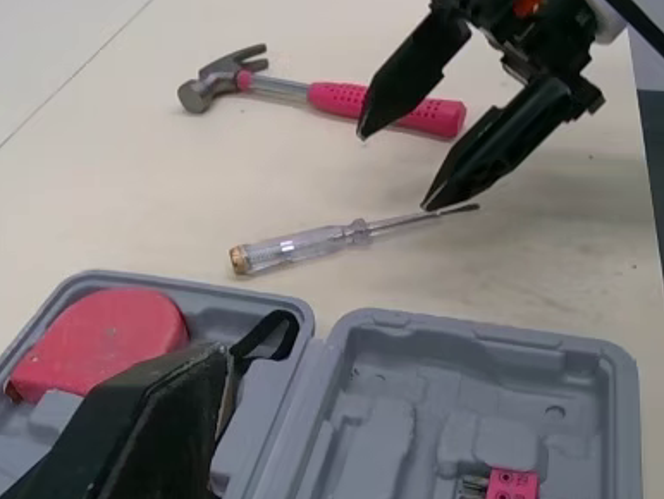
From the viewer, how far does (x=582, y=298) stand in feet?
0.964

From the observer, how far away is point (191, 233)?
355mm

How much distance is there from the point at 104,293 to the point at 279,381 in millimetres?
94

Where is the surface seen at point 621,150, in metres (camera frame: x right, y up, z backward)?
(0.165, 0.057, -0.375)

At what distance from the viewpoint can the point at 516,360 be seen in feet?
0.831

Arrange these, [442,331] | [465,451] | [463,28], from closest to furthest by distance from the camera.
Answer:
1. [465,451]
2. [442,331]
3. [463,28]

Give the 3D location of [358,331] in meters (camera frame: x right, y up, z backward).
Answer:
(0.011, -0.033, -0.270)

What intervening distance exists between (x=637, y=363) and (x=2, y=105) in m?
0.431

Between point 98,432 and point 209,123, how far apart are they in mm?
385

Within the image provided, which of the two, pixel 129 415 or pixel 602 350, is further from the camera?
pixel 602 350

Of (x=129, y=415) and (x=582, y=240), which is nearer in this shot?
(x=129, y=415)

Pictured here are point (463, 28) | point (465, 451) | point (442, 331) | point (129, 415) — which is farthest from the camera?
point (463, 28)

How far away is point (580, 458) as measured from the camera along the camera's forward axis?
224mm

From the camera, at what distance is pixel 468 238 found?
33.2 cm

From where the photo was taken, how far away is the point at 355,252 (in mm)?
333

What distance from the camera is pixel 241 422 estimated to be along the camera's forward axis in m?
0.248

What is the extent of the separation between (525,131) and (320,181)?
132 mm

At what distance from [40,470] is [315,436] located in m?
0.178

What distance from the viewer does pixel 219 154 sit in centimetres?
41.0

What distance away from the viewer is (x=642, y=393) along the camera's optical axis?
0.251m

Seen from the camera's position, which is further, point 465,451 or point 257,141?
point 257,141

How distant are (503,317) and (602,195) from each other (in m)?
0.106

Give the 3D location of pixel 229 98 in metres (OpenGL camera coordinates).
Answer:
(-0.065, 0.097, -0.460)
